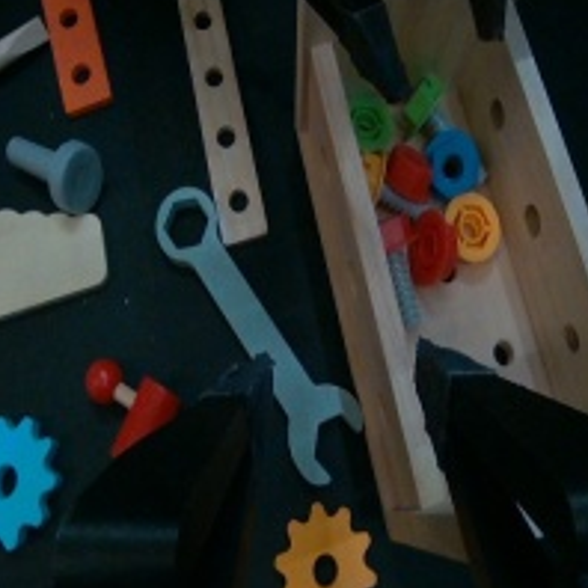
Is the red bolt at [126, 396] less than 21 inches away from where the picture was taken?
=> Yes
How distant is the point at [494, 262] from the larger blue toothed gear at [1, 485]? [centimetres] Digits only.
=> 29.5
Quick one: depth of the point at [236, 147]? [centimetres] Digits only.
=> 30.1
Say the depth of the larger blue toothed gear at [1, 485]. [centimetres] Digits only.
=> 25.6
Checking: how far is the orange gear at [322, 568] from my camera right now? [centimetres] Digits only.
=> 24.6
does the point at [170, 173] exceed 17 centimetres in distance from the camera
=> Yes
